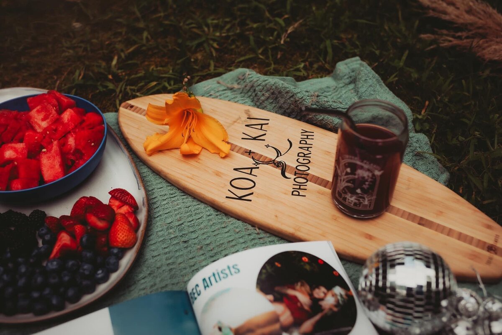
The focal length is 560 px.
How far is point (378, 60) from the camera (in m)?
0.92
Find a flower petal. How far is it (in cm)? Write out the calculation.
Location: (211, 135)
Endpoints: (195, 113), (226, 155)
Apparent size = sqrt((226 - 195)^2 + (155 - 113)^2) = 52 px
True size ≈ 6.4 cm
Distance from the camera = focal length * true size / apparent size = 560 * 6.4 / 52 = 68.9 cm
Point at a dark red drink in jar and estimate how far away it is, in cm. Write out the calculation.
Location: (368, 158)
Endpoints: (355, 216), (381, 101)
Apparent size = sqrt((381 - 355)^2 + (216 - 101)^2) = 118 px
True size ≈ 11.8 cm
Distance from the camera = focal length * true size / apparent size = 560 * 11.8 / 118 = 56.0 cm
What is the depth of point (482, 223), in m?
0.61
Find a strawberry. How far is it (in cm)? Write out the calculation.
Location: (121, 233)
Endpoints: (119, 213), (123, 247)
Apparent size = sqrt((123 - 119)^2 + (247 - 213)^2) = 34 px
True size ≈ 3.6 cm
Distance from the camera = focal length * true size / apparent size = 560 * 3.6 / 34 = 59.3 cm
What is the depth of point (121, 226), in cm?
58.9
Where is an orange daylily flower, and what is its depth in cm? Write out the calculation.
Location: (185, 128)
Endpoints: (147, 116), (227, 140)
Apparent size = sqrt((227 - 147)^2 + (140 - 116)^2) = 84 px
True size ≈ 10.3 cm
Distance from the camera = focal length * true size / apparent size = 560 * 10.3 / 84 = 68.7 cm
